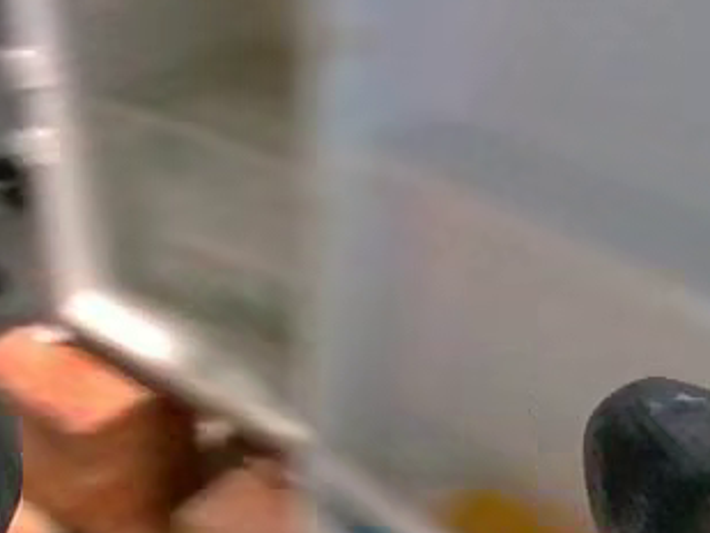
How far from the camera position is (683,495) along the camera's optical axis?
0.270 feet

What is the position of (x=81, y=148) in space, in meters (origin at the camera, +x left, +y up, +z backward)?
(0.273, 0.118, -0.926)

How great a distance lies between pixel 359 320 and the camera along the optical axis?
56.0 centimetres

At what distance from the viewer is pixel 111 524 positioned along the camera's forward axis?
3.202ft

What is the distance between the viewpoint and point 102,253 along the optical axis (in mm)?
994

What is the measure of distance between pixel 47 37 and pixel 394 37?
1.634ft

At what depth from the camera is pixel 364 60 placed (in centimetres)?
47.8

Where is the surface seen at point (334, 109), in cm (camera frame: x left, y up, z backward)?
(1.2, 7.9, -48.9)

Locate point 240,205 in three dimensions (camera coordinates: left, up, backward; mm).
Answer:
(111, 56, -891)

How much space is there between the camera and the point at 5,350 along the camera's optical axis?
0.994m

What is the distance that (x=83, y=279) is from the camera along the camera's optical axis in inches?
38.67

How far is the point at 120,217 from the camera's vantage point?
994 millimetres

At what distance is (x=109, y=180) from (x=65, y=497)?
347mm

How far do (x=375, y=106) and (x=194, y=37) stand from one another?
0.562 metres

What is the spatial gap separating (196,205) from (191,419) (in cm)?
24.9

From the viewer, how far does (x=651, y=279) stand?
0.426m
